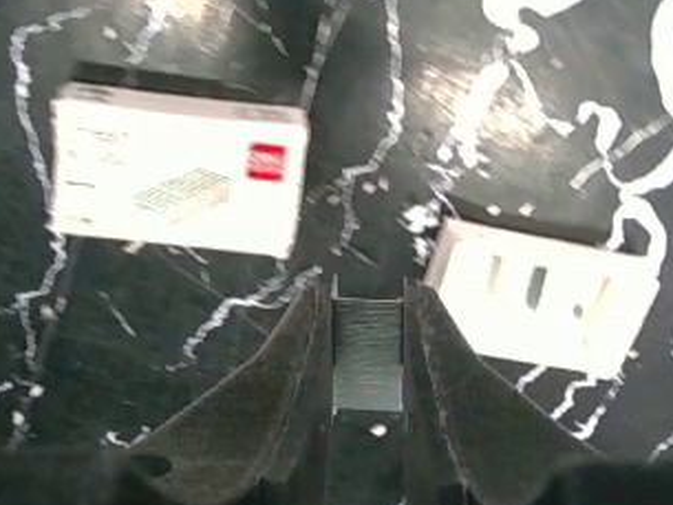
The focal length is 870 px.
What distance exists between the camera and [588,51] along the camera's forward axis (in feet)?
0.638

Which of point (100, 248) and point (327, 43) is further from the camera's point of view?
point (100, 248)

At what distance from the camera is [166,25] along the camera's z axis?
0.618 ft

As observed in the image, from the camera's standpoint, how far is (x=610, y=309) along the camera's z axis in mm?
222

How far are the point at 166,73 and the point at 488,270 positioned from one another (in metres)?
0.090

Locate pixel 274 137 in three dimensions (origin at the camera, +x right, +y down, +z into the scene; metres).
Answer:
(-0.013, -0.025, 0.187)

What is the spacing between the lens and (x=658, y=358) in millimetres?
239

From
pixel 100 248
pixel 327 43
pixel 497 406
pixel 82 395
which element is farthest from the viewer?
pixel 82 395

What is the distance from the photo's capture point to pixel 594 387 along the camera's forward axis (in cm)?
24.4

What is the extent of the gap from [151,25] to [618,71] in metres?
0.107

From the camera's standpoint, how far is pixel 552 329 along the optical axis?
224 millimetres

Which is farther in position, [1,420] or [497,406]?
[1,420]

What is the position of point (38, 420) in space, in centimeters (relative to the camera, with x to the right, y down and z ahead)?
(-8.0, 4.5, 24.2)

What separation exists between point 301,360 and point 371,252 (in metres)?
0.113

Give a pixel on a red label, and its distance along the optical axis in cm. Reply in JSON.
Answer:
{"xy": [265, 162], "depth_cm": 18.8}

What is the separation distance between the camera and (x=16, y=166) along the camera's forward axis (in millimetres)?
204

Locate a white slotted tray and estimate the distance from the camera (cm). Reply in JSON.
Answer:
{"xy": [543, 294], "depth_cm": 21.8}

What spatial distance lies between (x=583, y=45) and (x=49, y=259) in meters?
0.138

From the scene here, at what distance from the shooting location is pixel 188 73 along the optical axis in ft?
0.637
